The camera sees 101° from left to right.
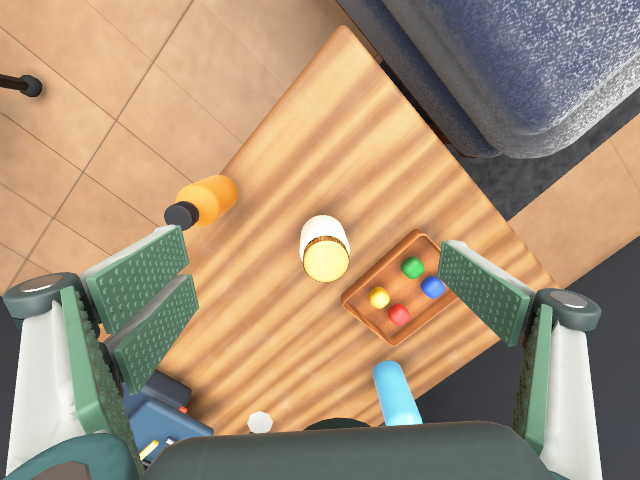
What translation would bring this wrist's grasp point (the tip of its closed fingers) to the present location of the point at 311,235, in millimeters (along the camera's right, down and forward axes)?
(-9, -22, 177)

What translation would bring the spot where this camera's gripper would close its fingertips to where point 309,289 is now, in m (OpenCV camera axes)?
(-0.016, 0.072, 0.290)

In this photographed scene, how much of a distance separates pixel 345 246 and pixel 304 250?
0.057 meters

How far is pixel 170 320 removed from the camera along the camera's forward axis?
14.8 centimetres

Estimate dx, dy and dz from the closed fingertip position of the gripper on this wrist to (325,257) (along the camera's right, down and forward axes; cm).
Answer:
(0.9, 0.6, 15.7)

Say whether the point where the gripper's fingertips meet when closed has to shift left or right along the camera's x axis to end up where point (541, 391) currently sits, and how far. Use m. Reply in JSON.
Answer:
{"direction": "right", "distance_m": 0.061}

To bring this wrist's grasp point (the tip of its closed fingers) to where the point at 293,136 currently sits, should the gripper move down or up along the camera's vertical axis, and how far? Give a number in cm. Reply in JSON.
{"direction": "up", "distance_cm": 16.3}

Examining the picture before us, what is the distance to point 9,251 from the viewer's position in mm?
1251

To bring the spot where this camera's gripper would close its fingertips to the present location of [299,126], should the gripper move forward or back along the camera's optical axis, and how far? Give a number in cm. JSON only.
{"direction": "forward", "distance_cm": 19.5}

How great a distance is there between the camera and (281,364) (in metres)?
0.524

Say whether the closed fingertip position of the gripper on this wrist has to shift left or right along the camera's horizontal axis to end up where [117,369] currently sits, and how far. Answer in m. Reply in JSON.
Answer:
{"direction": "left", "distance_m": 0.091}

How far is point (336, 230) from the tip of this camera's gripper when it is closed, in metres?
0.185

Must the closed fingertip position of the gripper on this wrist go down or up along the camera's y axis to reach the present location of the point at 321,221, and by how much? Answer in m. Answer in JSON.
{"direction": "up", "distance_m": 0.042}

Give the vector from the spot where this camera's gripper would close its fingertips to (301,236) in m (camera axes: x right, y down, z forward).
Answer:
(-0.025, -0.021, 0.213)

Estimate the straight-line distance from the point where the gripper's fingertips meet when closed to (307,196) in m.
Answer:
0.246

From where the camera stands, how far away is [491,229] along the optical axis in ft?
1.435

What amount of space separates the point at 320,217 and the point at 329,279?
4.07 inches

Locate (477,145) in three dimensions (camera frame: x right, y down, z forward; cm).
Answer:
(38.7, -23.2, 64.9)

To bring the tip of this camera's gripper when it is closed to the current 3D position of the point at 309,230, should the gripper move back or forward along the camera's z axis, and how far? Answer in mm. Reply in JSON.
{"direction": "forward", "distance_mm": 189}
